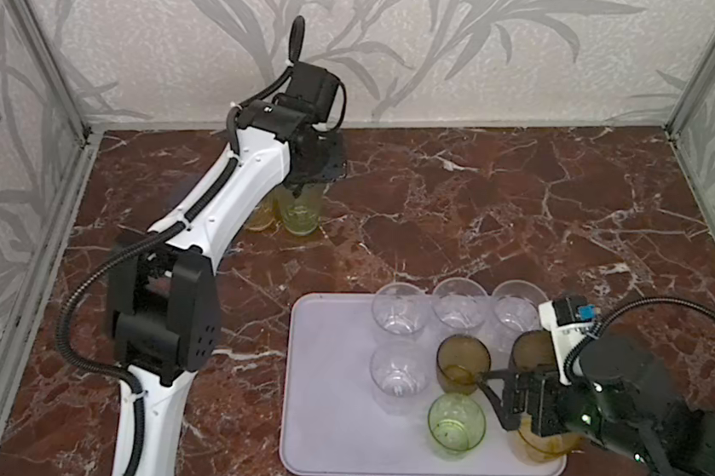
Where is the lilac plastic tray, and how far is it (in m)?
(356, 396), 0.893 m
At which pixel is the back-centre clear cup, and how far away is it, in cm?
(460, 305), 93.7 cm
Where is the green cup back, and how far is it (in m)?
(457, 421), 0.862 m
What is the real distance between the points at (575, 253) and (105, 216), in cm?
81.7
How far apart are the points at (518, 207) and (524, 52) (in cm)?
28.9
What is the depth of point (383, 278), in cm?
102.7
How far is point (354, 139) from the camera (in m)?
1.226
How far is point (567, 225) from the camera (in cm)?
109.2
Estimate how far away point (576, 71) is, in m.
1.199
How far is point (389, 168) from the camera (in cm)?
117.9
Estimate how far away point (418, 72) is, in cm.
119.7
